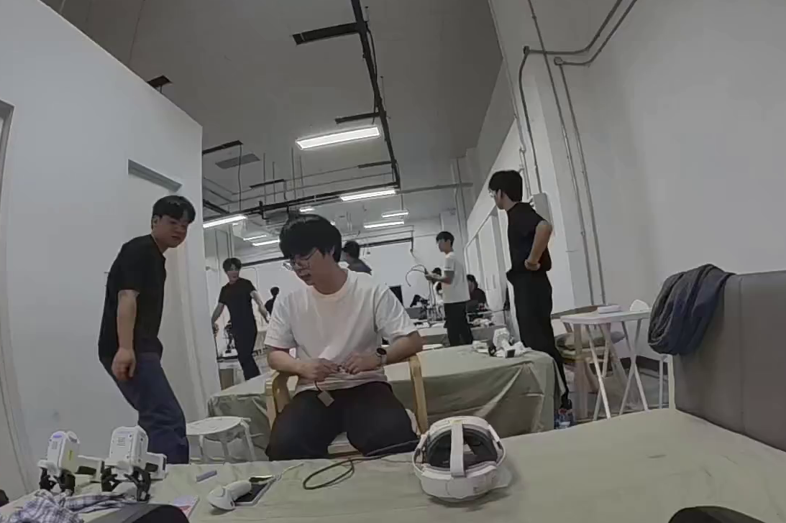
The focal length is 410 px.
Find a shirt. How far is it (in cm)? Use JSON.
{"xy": [328, 326], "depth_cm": 151.3}
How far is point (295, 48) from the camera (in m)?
5.200
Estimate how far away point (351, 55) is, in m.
5.684
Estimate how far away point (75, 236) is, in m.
1.933
